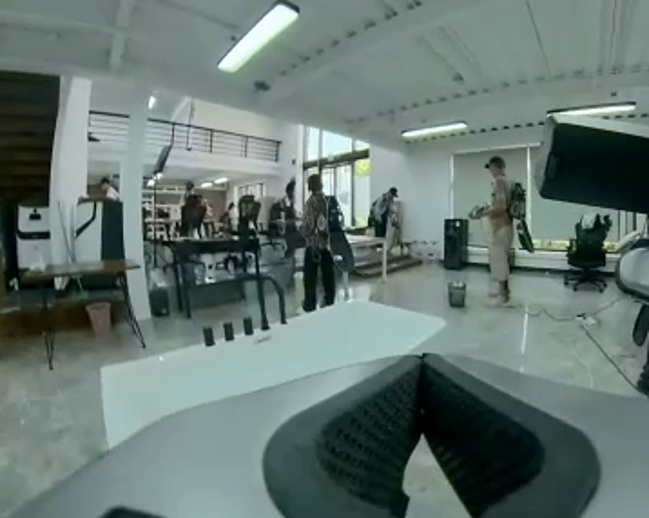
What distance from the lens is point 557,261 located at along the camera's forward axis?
3.738 meters

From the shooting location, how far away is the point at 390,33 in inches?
71.82

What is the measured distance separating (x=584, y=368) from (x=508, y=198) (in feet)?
6.332

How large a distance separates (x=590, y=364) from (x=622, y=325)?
977mm

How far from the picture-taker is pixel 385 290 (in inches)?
155.76

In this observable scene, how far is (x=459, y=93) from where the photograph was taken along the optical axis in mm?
3013

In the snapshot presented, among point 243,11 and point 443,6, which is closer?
point 443,6

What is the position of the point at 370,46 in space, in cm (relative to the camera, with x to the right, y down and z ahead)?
(28.5, -188.5, 201.0)

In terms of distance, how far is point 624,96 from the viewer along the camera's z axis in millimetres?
1793

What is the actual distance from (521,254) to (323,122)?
170.35 inches

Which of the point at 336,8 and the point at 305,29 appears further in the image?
the point at 305,29

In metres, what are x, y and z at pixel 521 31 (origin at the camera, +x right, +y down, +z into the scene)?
(1.617, -2.078, 1.508)

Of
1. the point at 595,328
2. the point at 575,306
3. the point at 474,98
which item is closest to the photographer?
the point at 595,328

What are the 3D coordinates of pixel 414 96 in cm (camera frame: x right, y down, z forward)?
(115.2, -231.3, 332.7)

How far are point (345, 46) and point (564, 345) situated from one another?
3.455 meters

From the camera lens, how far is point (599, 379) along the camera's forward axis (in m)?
1.191

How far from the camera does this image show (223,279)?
11.411 ft

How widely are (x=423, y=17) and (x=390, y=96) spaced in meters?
1.920

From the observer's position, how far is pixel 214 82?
3.128 m

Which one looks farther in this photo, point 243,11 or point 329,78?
point 329,78

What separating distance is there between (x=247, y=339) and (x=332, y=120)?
12.946 feet

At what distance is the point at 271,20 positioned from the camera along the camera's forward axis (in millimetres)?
1620

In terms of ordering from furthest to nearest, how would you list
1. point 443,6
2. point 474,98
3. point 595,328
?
1. point 474,98
2. point 595,328
3. point 443,6
